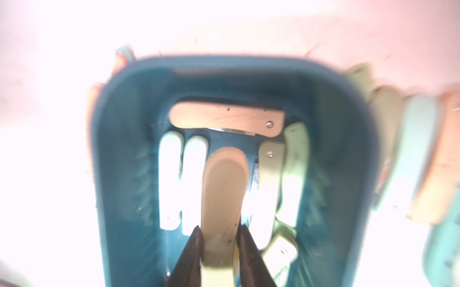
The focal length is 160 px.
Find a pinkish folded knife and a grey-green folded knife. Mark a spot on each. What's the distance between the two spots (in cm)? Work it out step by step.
Pinkish folded knife: at (223, 118), depth ≈ 14.4 cm
Grey-green folded knife: at (270, 173), depth ≈ 14.6 cm
Offset across the image ≈ 6.3 cm
Depth offset = 14.6 − 14.4 = 0.2 cm
Total distance = √(offset across the image² + depth offset²) = √(6.3² + 0.2²) = 6.3 cm
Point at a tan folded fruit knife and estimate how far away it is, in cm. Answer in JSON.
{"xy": [223, 183], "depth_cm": 7.8}
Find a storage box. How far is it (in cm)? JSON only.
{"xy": [112, 173], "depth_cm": 12.7}
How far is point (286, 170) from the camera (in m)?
0.143
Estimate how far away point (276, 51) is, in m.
0.140
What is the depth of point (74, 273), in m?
0.226
